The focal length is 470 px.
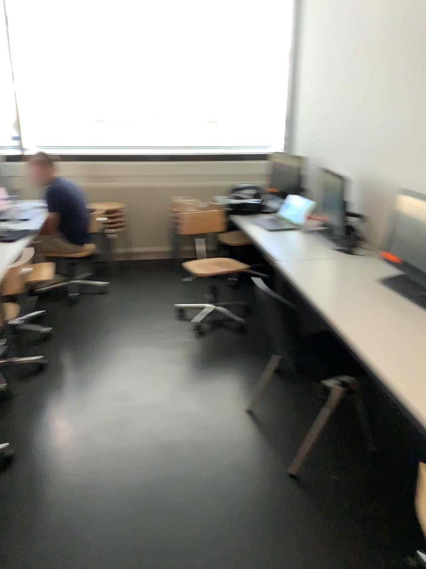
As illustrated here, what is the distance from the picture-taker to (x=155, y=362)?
3.10 metres

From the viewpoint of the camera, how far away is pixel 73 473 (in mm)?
2143

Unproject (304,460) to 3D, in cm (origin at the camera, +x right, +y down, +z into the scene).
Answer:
(43, 86, 223)

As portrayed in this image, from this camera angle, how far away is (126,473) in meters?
2.15

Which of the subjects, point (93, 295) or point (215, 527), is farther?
point (93, 295)

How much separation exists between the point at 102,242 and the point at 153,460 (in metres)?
2.65

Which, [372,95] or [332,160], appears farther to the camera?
[332,160]

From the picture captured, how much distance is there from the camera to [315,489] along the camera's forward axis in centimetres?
207

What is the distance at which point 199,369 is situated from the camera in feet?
9.94

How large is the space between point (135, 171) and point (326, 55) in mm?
2113

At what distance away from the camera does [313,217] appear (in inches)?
147

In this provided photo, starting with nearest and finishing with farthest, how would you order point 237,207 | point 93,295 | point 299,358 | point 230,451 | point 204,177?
point 230,451 < point 299,358 < point 93,295 < point 237,207 < point 204,177

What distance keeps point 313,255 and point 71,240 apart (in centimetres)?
211

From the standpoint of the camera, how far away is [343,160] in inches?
152

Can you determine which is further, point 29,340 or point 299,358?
point 299,358

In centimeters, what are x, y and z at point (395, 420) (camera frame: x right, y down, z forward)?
(98, 76, 253)

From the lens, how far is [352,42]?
3717 millimetres

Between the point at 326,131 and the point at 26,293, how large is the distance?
2.96 metres

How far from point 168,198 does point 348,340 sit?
337 cm

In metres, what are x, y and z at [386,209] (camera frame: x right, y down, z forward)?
(1.17, -0.46, 3.17)

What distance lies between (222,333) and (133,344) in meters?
0.66

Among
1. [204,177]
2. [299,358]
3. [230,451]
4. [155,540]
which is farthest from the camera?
[204,177]

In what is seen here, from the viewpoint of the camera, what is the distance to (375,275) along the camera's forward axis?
8.44 feet
